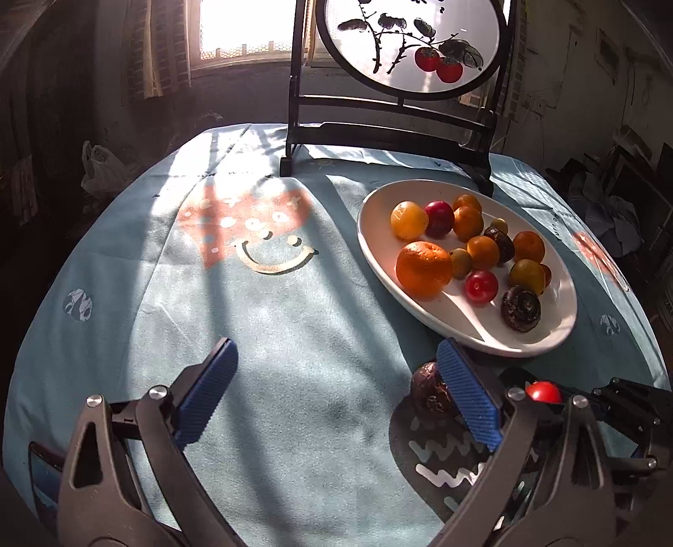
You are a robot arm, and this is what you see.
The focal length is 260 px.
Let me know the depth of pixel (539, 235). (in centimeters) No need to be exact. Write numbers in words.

twenty-six centimetres

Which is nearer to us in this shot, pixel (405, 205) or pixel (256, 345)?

pixel (256, 345)

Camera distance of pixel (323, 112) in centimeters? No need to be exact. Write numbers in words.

eighty-seven centimetres

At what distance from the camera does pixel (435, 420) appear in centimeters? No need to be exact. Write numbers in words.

fourteen centimetres

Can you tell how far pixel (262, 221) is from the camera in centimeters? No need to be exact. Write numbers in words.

twenty-seven centimetres

